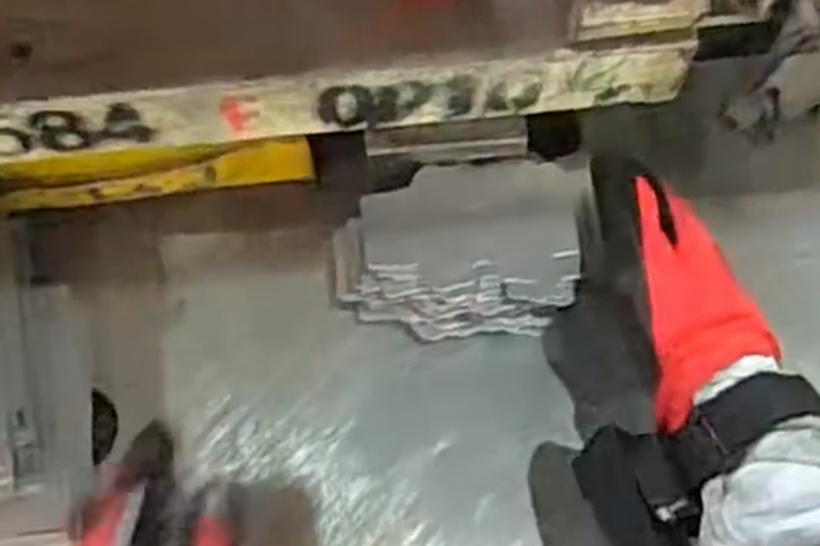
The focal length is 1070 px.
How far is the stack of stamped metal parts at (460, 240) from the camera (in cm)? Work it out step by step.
Edge pixels: (329, 252), (578, 252)
Physical span ~ 12.0 cm
Span in the image = 578 - 329 = 249 px
Distance from the camera = focal length * physical span / span in the image = 1070 * 12.0 / 249 = 51.6 cm
